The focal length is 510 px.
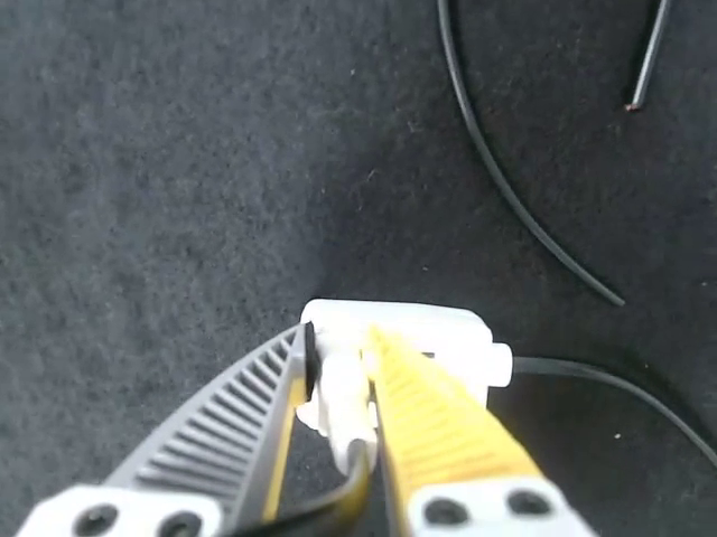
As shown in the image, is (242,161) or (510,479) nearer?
(510,479)

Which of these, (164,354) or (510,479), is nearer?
(510,479)

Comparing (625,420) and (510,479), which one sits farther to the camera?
(625,420)

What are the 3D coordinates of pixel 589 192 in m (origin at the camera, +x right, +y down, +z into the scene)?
(0.058, -0.017, 0.122)

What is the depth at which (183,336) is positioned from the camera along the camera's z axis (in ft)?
0.435

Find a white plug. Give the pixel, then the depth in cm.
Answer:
(336,403), 10.9 cm

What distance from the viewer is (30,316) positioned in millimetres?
129

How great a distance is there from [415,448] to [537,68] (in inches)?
3.28

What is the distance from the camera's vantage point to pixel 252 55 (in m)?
0.110

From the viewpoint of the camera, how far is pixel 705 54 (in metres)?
0.112

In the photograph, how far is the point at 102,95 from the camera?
112 mm

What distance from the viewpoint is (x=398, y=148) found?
4.63 inches

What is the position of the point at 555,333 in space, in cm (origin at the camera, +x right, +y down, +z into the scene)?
(5.5, 1.9, 13.5)

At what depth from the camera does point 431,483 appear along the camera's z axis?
0.080 metres

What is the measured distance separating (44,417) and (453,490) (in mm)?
117

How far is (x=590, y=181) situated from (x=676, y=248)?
30mm

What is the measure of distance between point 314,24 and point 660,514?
17.1 centimetres

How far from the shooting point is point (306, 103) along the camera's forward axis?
11.3 cm

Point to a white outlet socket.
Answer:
(437, 336)
